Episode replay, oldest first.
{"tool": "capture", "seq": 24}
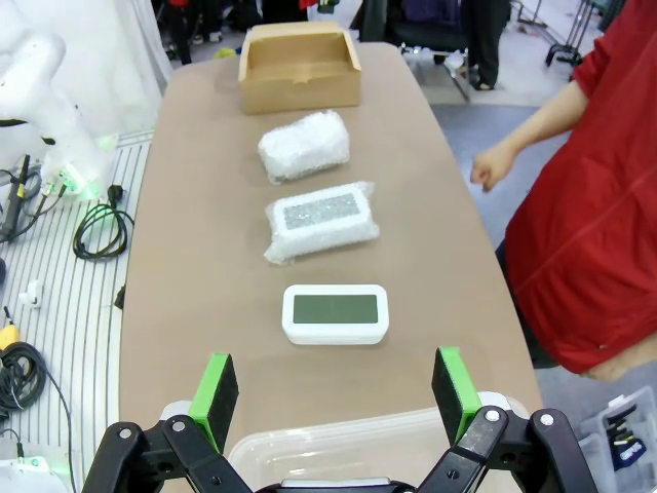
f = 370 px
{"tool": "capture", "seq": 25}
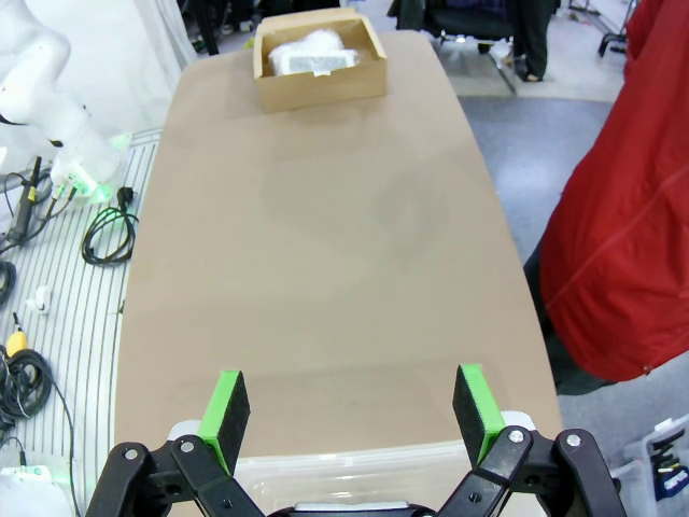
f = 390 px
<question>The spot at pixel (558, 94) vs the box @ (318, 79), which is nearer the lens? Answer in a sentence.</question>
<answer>For the spot at pixel (558, 94) versus the box @ (318, 79), closer to the camera is the box @ (318, 79).</answer>
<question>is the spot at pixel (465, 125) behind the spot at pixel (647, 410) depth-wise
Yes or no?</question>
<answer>No.</answer>
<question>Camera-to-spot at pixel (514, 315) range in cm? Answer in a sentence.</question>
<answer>The spot at pixel (514, 315) sits 49.4 centimetres from the camera.</answer>
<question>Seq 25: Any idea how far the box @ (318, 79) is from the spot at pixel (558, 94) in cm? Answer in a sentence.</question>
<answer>From the box @ (318, 79) to the spot at pixel (558, 94) it is 210.3 centimetres.</answer>
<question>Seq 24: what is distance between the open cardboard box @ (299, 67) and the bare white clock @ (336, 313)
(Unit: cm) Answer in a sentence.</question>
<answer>The open cardboard box @ (299, 67) and the bare white clock @ (336, 313) sit about 63.8 centimetres from each other.</answer>
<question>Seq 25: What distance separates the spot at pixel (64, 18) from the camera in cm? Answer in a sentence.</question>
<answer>The spot at pixel (64, 18) appears at a camera distance of 117.6 centimetres.</answer>
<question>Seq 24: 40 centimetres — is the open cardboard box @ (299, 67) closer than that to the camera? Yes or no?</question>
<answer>No.</answer>
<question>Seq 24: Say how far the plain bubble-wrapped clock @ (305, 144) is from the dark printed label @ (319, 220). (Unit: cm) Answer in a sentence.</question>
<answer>The real-world distance between the plain bubble-wrapped clock @ (305, 144) and the dark printed label @ (319, 220) is approximately 15.5 centimetres.</answer>
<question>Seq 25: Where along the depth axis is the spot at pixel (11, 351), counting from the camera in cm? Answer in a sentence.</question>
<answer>In camera coordinates, the spot at pixel (11, 351) has a depth of 61.9 centimetres.</answer>
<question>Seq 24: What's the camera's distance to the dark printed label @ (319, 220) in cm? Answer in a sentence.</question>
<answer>The dark printed label @ (319, 220) lies at roughly 53.5 centimetres from the camera.</answer>
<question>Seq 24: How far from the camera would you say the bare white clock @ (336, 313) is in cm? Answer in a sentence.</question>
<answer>The bare white clock @ (336, 313) is at a depth of 47.3 centimetres.</answer>
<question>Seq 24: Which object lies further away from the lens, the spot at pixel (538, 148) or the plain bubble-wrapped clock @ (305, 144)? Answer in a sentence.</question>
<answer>In terms of distance to the camera, between the spot at pixel (538, 148) and the plain bubble-wrapped clock @ (305, 144) the larger belongs to the spot at pixel (538, 148).</answer>
